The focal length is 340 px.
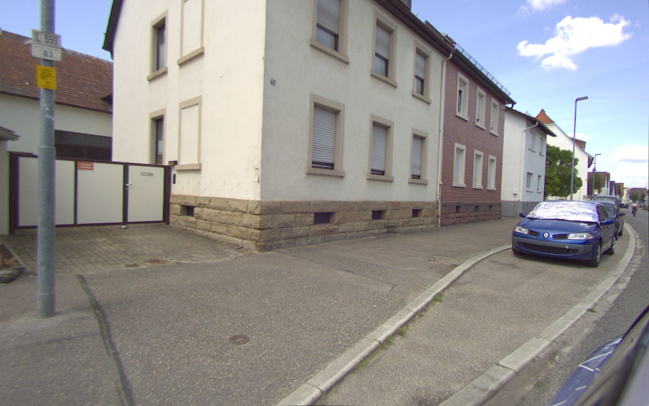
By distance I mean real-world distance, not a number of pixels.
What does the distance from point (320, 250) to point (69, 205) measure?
6.27 m

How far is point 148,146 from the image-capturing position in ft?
36.5

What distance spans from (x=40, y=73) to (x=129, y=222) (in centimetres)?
682

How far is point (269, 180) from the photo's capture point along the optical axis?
7.26m

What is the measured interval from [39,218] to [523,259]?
37.4 feet

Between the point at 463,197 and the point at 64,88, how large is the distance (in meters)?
15.3

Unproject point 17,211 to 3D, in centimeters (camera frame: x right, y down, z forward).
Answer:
(-679, 26, 752)

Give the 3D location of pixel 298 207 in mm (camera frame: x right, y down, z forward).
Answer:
(-491, 192, 7805)

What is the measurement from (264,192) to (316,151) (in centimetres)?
199

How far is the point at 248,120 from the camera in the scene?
24.1 feet

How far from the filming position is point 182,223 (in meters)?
9.38

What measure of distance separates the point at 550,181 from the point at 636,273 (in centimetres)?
2693

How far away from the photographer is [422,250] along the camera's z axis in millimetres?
8106

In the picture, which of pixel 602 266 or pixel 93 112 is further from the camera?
pixel 93 112

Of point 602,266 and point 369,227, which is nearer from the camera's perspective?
point 602,266

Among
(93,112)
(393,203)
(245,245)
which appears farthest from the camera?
(93,112)

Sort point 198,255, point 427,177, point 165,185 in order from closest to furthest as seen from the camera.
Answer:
point 198,255 < point 165,185 < point 427,177

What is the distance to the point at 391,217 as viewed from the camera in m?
10.8

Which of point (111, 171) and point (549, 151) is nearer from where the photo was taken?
point (111, 171)

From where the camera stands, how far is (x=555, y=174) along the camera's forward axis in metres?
29.7

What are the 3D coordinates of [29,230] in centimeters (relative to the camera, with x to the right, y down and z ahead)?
(-694, 72, 801)

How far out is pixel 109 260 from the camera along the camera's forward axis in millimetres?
5897

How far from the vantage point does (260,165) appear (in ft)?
23.2
